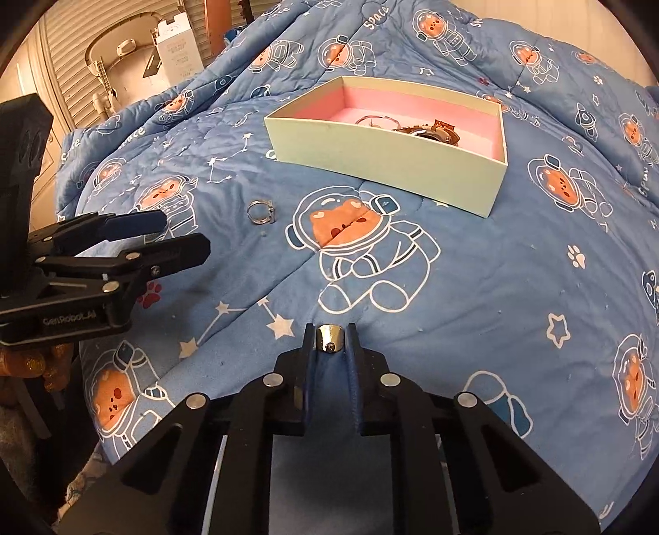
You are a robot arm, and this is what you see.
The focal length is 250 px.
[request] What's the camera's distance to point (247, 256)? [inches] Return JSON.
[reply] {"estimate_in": 6}
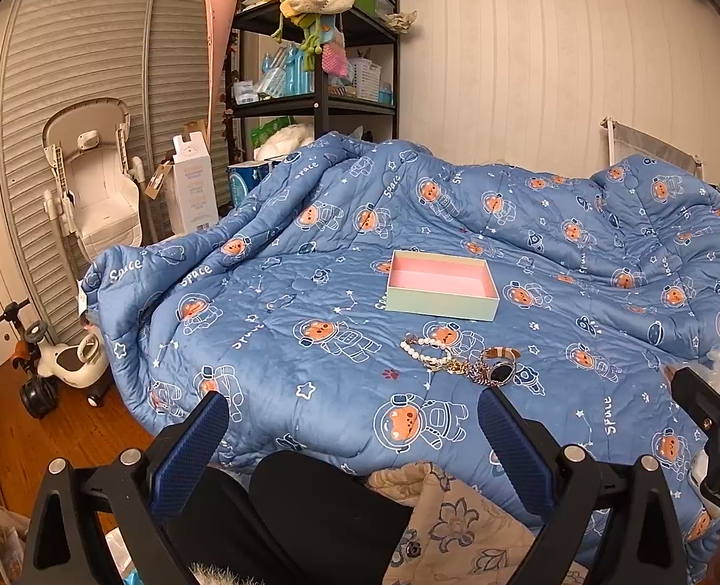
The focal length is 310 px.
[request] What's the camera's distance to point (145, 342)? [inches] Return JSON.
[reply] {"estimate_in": 18}
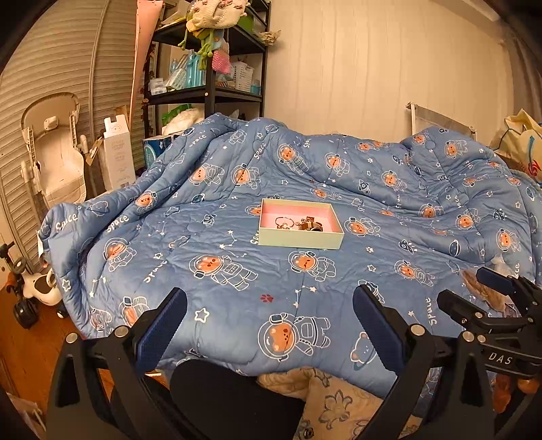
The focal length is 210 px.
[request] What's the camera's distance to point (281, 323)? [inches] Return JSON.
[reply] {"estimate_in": 12}
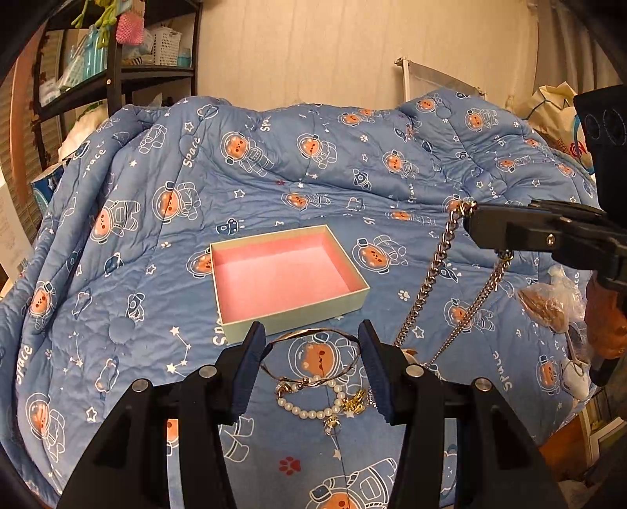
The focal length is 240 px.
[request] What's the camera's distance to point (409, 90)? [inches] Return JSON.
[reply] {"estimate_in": 38}
